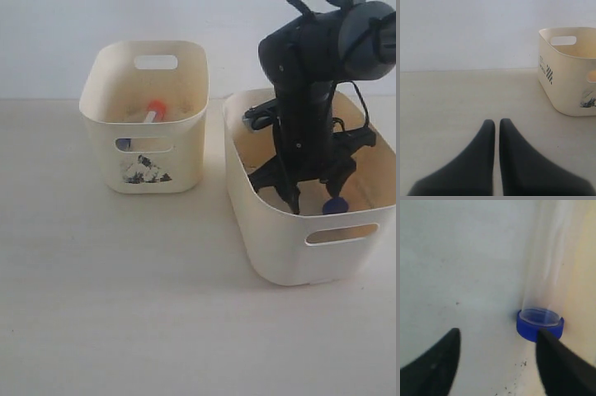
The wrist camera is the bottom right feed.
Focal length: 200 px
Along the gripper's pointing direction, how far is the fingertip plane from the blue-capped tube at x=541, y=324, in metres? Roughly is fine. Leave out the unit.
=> 0.03
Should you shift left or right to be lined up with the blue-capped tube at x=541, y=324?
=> right
